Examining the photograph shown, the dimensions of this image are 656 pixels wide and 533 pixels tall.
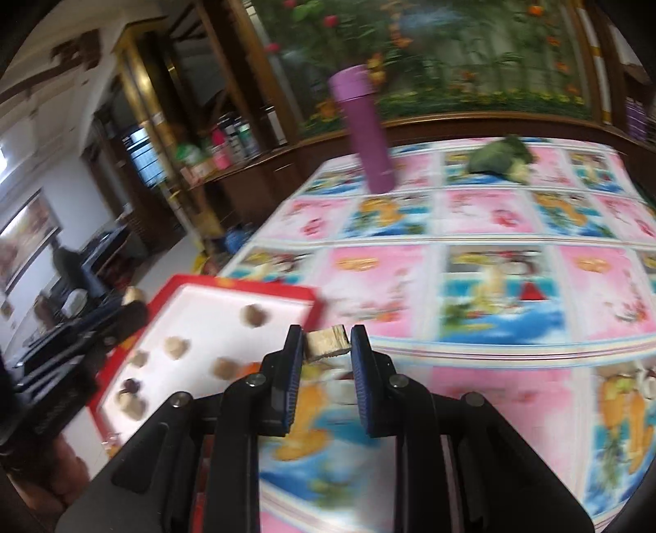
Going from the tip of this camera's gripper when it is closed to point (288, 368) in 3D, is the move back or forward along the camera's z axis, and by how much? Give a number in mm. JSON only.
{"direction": "back", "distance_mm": 40}

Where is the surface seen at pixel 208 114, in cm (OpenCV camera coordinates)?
(-102.0, -136.7, 173.6)

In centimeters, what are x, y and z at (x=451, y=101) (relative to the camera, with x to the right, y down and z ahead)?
(61.9, -82.5, 91.7)

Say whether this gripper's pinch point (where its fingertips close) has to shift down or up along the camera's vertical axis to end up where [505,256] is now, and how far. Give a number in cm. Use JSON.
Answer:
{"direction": "up", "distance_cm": 5.2}

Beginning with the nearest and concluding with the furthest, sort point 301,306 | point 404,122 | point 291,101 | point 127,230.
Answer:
point 301,306 < point 404,122 < point 291,101 < point 127,230

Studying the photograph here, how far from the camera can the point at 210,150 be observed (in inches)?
67.33

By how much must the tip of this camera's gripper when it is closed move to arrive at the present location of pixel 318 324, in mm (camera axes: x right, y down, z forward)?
(-8, 17, 115)

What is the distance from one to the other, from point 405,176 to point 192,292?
430 millimetres

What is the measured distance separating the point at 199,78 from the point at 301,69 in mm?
1352

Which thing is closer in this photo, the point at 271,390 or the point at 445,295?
the point at 271,390

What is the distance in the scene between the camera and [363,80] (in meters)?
0.30

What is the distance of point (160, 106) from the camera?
1.38 meters

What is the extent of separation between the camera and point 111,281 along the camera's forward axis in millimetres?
2819

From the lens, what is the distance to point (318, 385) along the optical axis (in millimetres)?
192

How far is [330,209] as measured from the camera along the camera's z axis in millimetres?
434

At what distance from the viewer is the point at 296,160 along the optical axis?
56.18 inches

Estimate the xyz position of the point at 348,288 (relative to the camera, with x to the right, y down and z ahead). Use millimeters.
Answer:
(25, 20, 269)

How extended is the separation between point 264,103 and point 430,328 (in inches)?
67.79

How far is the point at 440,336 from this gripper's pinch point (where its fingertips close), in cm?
11.2

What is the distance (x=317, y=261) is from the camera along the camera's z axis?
327mm

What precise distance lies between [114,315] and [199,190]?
2.04 metres

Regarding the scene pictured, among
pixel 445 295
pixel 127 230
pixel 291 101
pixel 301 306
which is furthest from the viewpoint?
pixel 127 230

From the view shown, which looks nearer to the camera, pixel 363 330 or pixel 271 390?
pixel 271 390

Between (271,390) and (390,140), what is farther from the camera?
(390,140)

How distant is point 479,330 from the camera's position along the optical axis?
0.17 metres

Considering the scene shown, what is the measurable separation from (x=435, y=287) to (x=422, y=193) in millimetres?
213

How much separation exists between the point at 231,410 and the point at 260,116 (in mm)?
1713
